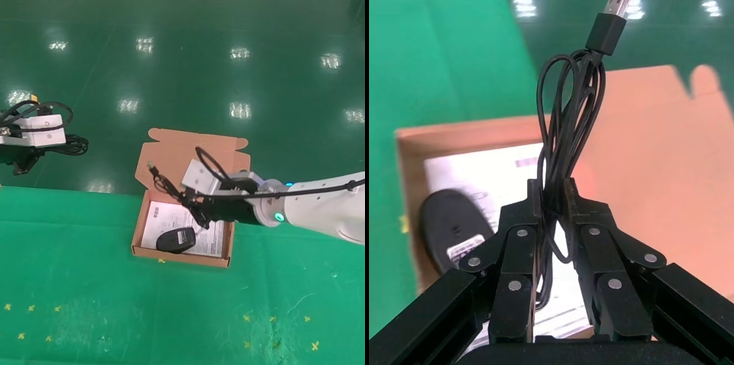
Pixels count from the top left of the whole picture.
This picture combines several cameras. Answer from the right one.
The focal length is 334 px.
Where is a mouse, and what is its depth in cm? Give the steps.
Pixel: (449, 225)
Edge pixels: (424, 241), (480, 210)
Span in the image = √((480 - 424)² + (241 - 210)²) = 64 px
Physical span ≈ 5.9 cm
Distance = focal length × physical span / span in the image = 334 × 5.9 / 64 = 30.8 cm
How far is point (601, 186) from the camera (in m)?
0.34
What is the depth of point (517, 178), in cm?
37.2
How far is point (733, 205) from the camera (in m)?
0.40
